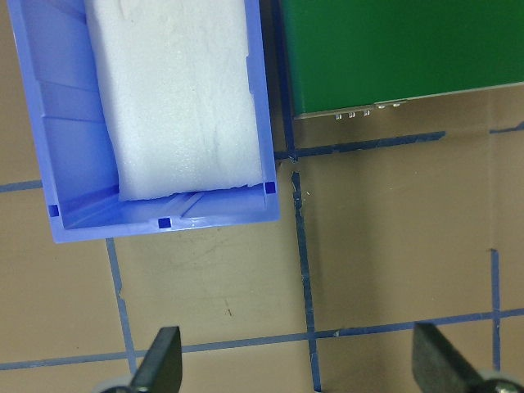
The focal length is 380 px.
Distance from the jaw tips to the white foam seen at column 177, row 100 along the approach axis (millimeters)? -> about 255 mm
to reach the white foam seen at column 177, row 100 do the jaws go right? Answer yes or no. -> no
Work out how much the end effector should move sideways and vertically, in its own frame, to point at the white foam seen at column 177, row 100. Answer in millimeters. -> left by 106 mm, up by 132 mm
